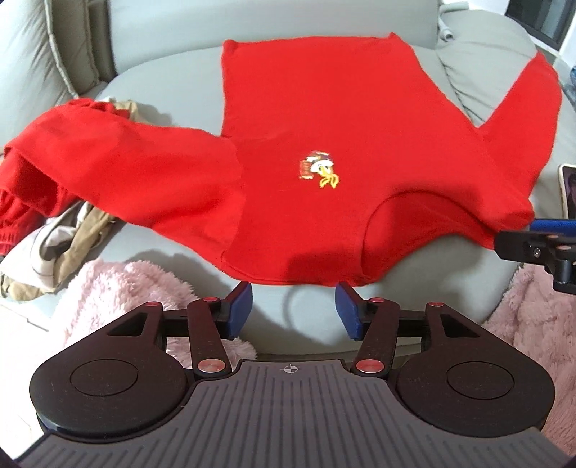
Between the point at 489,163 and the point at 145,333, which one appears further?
the point at 489,163

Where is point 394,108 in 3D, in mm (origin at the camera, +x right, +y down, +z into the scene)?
(155, -181, 370)

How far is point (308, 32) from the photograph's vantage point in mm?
525

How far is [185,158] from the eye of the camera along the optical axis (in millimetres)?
270

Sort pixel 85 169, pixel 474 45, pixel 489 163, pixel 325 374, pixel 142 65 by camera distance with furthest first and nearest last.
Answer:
1. pixel 142 65
2. pixel 474 45
3. pixel 489 163
4. pixel 85 169
5. pixel 325 374

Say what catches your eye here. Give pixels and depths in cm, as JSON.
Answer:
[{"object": "grey sofa", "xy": [173, 93], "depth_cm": 43.4}]

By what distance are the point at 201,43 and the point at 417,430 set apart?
760 mm

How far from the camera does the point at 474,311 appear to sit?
0.704 feet

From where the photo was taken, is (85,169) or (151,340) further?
(85,169)

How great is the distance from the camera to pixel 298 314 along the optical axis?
221 millimetres

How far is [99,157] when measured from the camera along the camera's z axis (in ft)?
0.78

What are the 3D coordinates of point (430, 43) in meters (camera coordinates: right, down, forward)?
(0.352, -0.470, 0.510)

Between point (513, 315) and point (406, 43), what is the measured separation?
1.897 feet

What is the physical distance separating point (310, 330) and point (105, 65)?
0.88m

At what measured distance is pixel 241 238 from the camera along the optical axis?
246 mm

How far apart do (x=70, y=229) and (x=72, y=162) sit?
7.4 cm

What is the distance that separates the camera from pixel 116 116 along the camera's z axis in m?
0.27

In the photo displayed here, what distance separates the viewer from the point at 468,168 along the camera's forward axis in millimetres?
293
